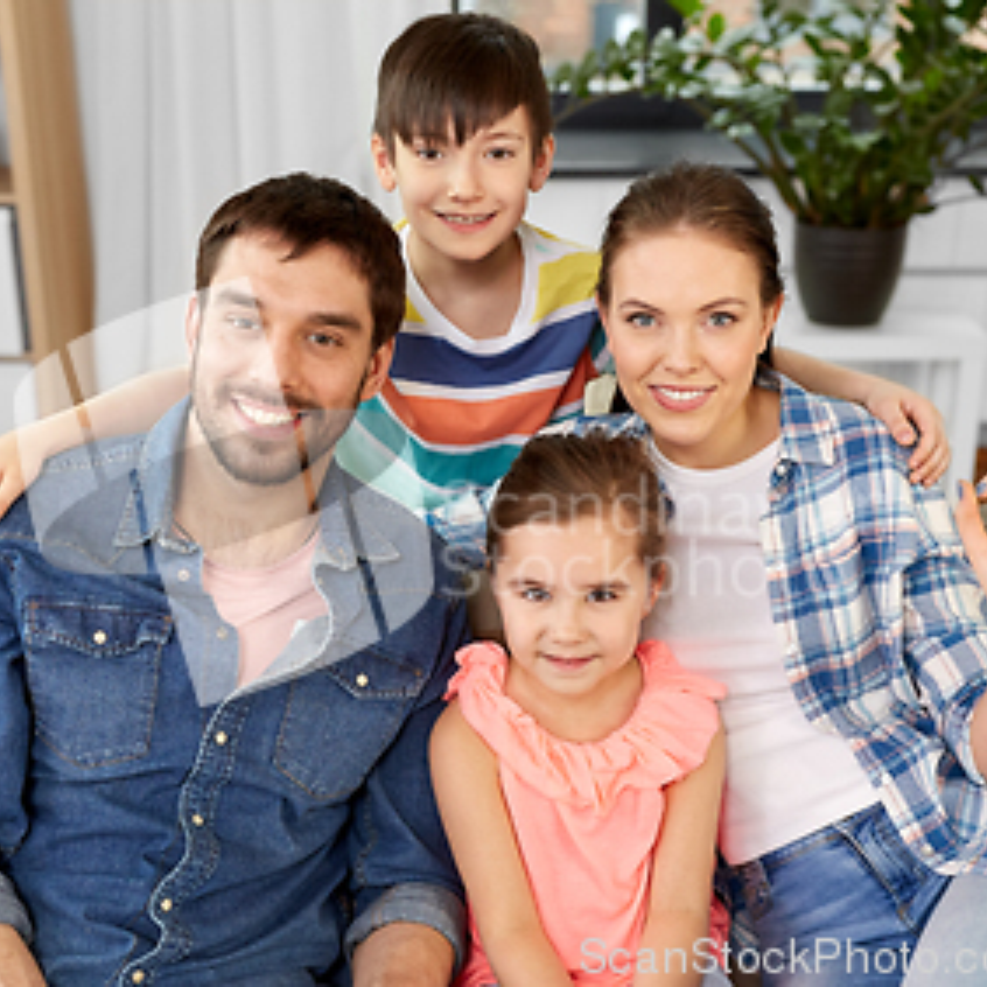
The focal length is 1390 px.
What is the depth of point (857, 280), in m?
2.734
